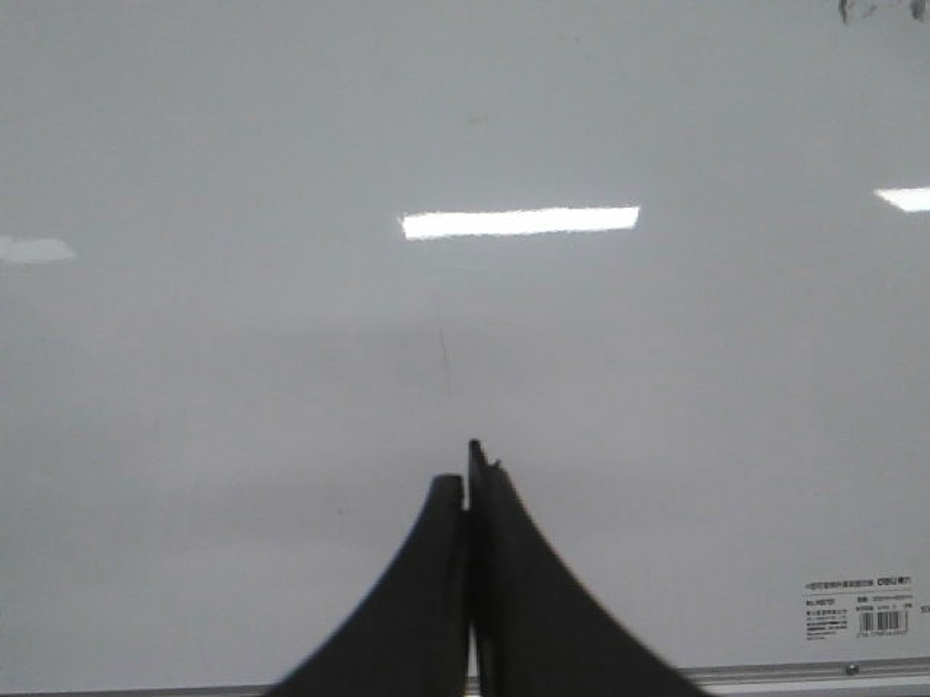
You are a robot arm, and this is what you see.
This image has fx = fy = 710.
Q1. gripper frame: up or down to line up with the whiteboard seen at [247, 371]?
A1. down

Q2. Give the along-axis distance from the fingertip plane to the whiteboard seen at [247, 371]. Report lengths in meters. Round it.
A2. 0.19

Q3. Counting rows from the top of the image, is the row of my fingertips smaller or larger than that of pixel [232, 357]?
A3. larger

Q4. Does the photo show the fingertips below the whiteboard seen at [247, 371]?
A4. yes

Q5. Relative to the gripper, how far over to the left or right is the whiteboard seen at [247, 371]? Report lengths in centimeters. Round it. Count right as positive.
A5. -10

